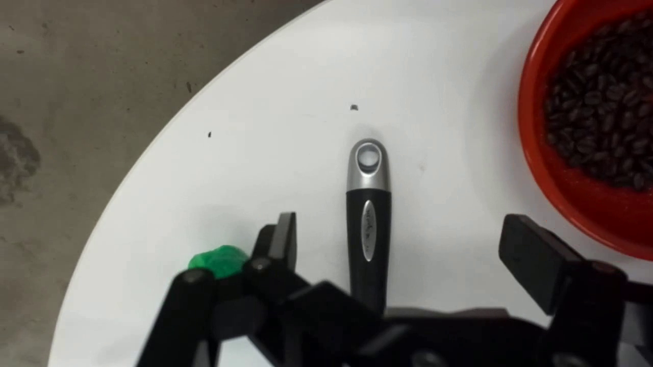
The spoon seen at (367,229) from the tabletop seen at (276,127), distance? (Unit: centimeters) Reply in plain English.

Taking depth into account, the spoon seen at (367,229) and the tabletop seen at (276,127) are 9.3 cm apart.

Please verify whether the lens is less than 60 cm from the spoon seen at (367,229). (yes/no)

yes

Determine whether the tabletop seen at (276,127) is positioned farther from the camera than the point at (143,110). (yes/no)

no

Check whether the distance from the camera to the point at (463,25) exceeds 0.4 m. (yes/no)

no

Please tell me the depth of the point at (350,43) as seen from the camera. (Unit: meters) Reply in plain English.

The point at (350,43) has a depth from the camera of 0.240 m.

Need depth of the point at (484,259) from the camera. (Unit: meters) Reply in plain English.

In this image, the depth of the point at (484,259) is roughly 0.251 m.

